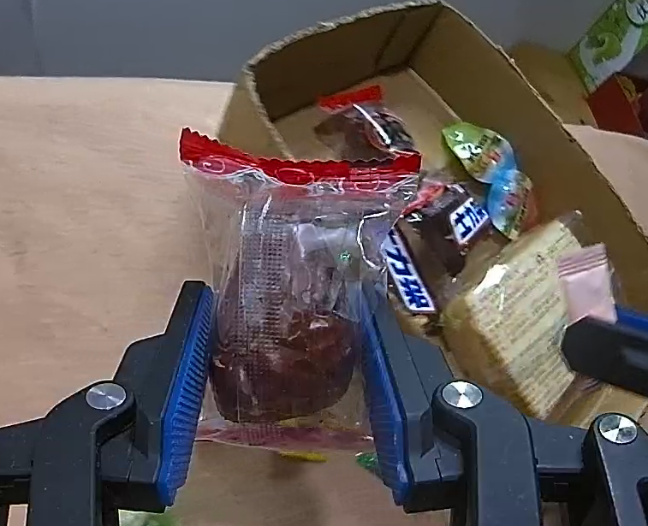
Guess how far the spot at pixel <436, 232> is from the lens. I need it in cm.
25.4 centimeters.
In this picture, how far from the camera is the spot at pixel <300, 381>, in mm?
107 millimeters or so.
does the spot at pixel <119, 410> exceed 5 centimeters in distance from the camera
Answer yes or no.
Yes
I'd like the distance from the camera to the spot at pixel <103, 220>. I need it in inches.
Depth: 9.2 inches.
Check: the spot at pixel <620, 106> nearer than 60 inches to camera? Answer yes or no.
Yes
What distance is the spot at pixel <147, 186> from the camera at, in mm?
It's about 249 millimeters away.
